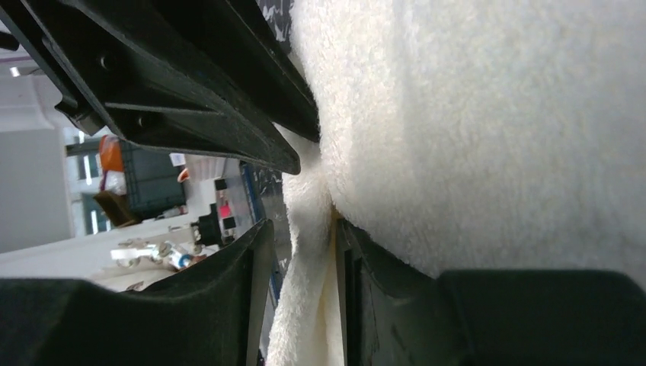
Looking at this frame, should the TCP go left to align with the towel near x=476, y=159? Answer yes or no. No
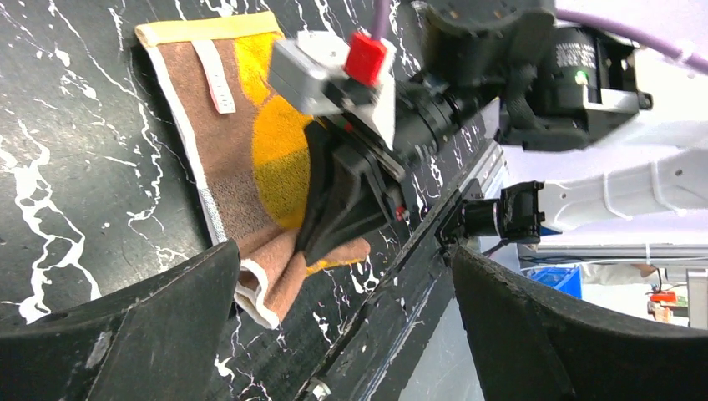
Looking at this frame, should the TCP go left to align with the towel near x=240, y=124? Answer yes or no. Yes
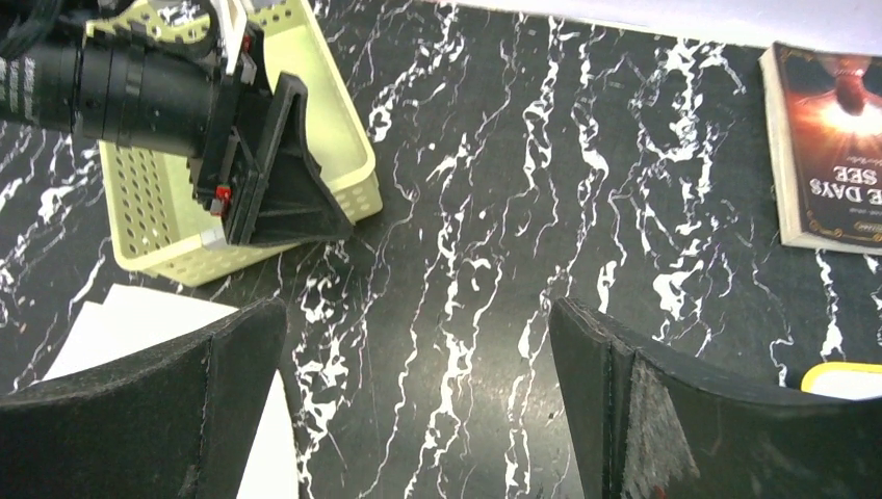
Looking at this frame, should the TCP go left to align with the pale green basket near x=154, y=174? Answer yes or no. Yes
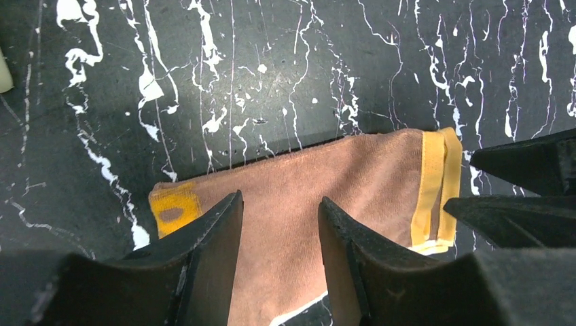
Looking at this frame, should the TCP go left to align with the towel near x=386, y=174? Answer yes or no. No
